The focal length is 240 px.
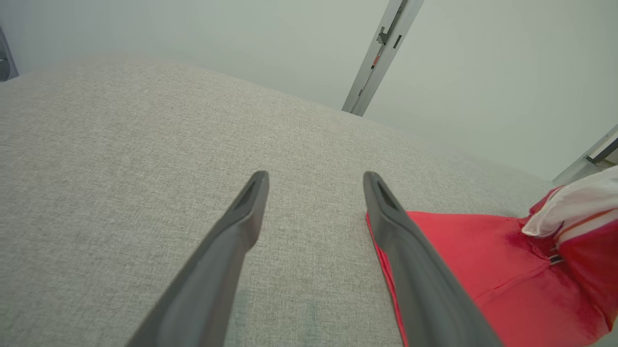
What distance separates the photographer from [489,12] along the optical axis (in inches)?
23.37

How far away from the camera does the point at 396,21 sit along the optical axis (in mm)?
608

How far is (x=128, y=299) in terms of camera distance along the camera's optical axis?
0.132 metres

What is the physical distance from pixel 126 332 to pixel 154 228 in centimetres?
6.4

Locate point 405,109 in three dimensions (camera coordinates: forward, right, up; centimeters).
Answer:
(75.8, 31.1, 18.4)

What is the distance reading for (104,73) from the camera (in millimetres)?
293

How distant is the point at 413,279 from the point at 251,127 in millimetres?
257

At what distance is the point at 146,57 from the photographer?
1.212 feet

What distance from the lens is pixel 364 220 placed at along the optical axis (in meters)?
0.231

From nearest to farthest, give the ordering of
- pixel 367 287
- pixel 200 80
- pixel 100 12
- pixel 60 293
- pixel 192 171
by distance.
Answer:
pixel 60 293
pixel 367 287
pixel 192 171
pixel 200 80
pixel 100 12

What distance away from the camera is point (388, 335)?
0.537ft

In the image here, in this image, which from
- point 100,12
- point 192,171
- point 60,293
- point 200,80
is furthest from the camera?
point 100,12

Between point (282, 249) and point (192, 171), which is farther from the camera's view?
point (192, 171)

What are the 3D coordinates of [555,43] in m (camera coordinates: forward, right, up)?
(0.639, 0.716, 0.357)

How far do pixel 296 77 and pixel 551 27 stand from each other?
2.392 ft

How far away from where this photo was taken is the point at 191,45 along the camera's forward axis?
617mm

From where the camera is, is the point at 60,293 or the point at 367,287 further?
the point at 367,287

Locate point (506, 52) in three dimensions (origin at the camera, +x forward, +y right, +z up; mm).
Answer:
(656, 571, 328)

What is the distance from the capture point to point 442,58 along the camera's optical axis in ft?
2.173

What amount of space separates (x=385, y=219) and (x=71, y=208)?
8.10 inches

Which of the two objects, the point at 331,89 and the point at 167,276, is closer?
the point at 167,276

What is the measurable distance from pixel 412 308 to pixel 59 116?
316 millimetres

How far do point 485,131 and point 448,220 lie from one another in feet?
2.453
